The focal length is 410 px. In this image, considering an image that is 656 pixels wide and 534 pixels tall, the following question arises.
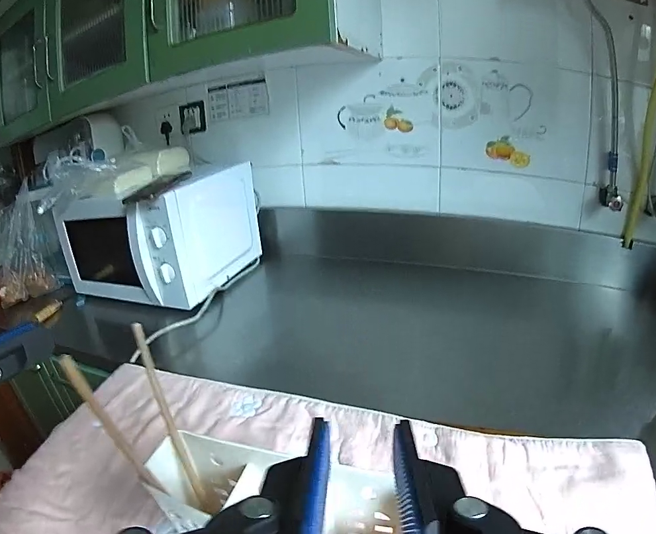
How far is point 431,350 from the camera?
626 mm

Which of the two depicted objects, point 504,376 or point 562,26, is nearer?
point 504,376

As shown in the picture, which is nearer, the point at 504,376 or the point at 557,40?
the point at 504,376

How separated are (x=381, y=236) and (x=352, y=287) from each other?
0.177m

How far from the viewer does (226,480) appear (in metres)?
0.289

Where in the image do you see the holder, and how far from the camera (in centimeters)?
[357,515], 24.6 centimeters

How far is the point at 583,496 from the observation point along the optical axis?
319 millimetres

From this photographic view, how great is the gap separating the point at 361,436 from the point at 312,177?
68.9cm

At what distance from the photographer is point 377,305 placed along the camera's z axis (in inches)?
30.65

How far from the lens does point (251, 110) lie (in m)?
0.970

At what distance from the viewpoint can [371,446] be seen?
0.433m

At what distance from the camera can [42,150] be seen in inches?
41.35

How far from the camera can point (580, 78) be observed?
2.222 ft

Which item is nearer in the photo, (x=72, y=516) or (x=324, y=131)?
(x=72, y=516)

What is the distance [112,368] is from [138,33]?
0.644m

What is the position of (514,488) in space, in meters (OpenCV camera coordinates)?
(0.195, 0.228, 0.349)

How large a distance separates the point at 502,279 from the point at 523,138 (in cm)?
32.2

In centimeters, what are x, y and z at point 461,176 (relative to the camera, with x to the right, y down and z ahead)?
(29.4, -20.9, 86.6)
